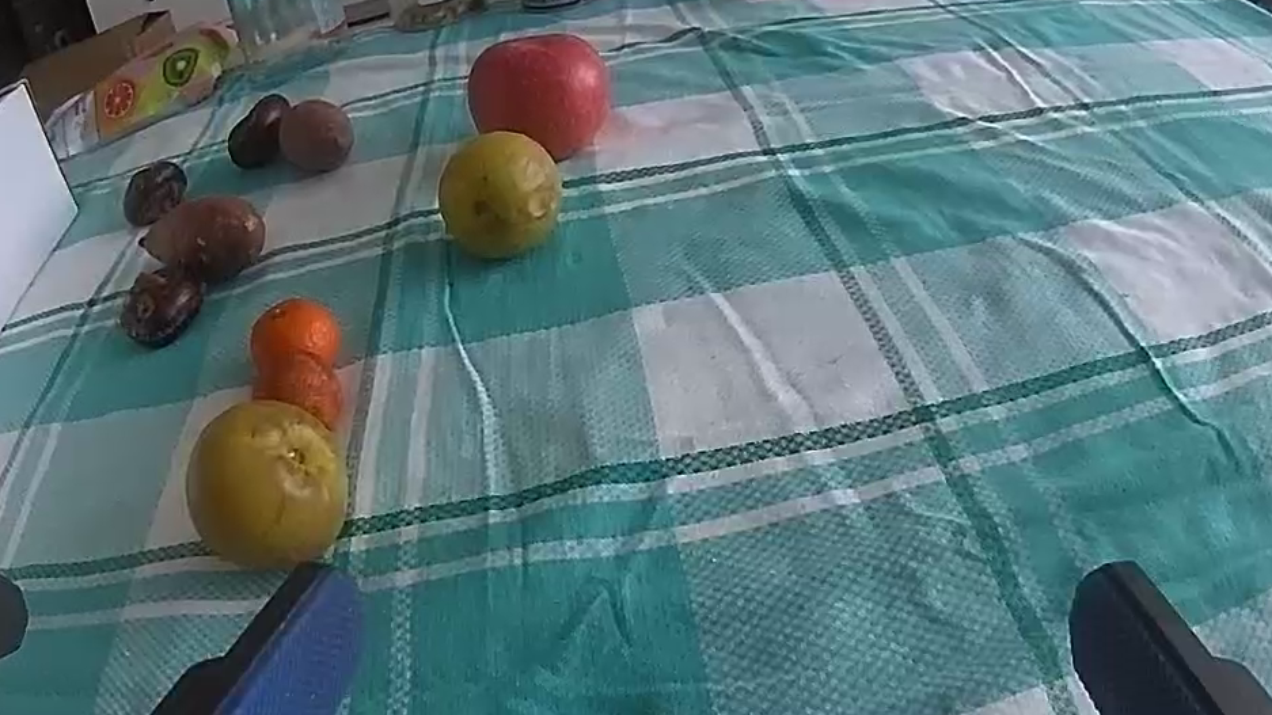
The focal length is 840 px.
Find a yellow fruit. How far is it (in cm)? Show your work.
Location: (500, 186)
Edges: (499, 132), (499, 258)
Apparent span = 258 - 132 = 126 px
Physical span ≈ 5.0 cm
Distance from the camera = focal length · physical span / apparent span = 840 · 5.0 / 126 = 33.3 cm
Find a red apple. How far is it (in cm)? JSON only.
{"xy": [546, 88], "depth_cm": 36.5}
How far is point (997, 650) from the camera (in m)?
0.183
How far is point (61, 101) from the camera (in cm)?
221.1
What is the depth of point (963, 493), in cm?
22.2
